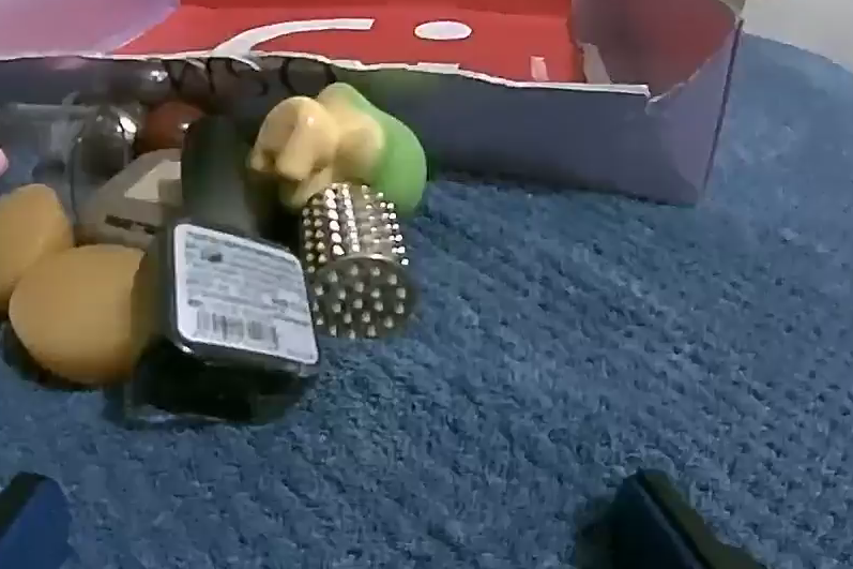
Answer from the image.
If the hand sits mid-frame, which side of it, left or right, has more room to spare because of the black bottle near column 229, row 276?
Right.
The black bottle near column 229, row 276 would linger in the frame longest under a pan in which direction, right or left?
Left.
